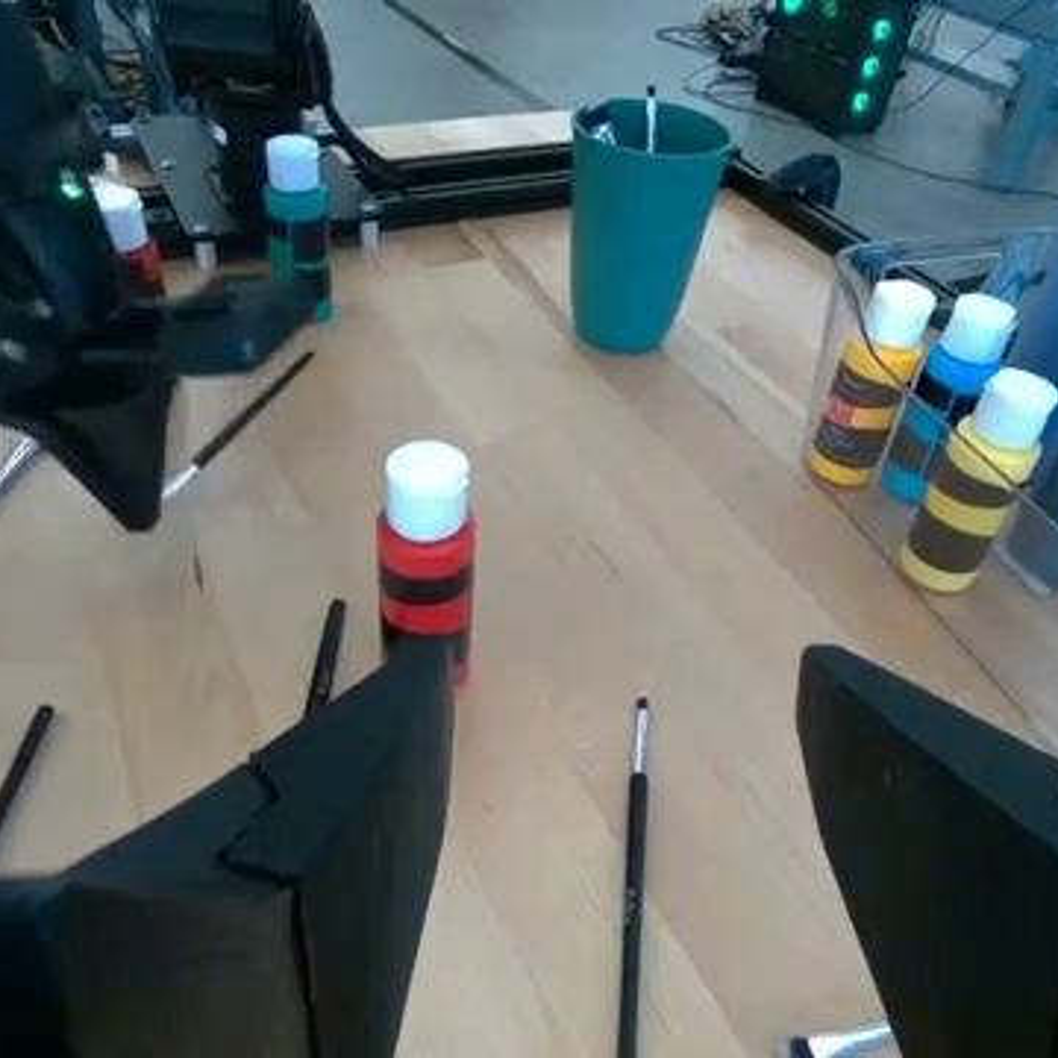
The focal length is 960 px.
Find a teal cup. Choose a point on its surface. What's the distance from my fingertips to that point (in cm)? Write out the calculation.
Where the fingertips would meet: at (641, 683), depth ≈ 10.9 cm
Teal cup: at (642, 189), depth ≈ 48.9 cm
Forward = object depth − fingertip depth = 48.9 − 10.9 = 38.0 cm
Right of the fingertips ≈ 3.8 cm
Down from the fingertips ≈ -18.8 cm
Distance = √(forward² + right² + down²) = √(38.0² + 3.8² + (-18.8)²) = 42.6 cm
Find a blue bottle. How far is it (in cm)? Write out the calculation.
Pixel: (968, 354)
Opposite edges: (893, 495), (997, 298)
Apparent size = √((997 − 893)² + (495 − 298)²) = 223 px
True size ≈ 10.4 cm
Depth = focal length × true size ÷ apparent size = 960 × 10.4 ÷ 223 = 44.8 cm
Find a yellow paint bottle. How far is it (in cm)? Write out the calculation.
Pixel: (883, 357)
Opposite edges: (829, 482), (914, 283)
Apparent size = √((914 − 829)² + (482 − 283)²) = 216 px
True size ≈ 10.4 cm
Depth = focal length × true size ÷ apparent size = 960 × 10.4 ÷ 216 = 46.2 cm
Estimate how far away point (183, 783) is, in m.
0.33
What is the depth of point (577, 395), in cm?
52.5
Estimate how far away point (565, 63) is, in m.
3.73
